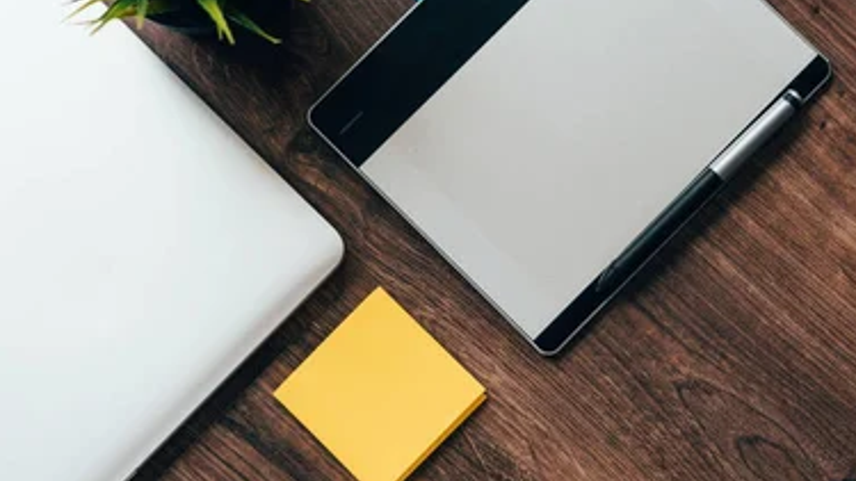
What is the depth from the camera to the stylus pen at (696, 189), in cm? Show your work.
Edges: (598, 292), (796, 93)
Physical span across the view ≈ 18.3 cm
Span in pixels = √((796 - 598)² + (292 - 93)²) = 281 px
Focal length ≈ 1090 px
Distance from the camera = focal length · physical span / span in pixels = 1090 · 18.3 / 281 = 71.0 cm
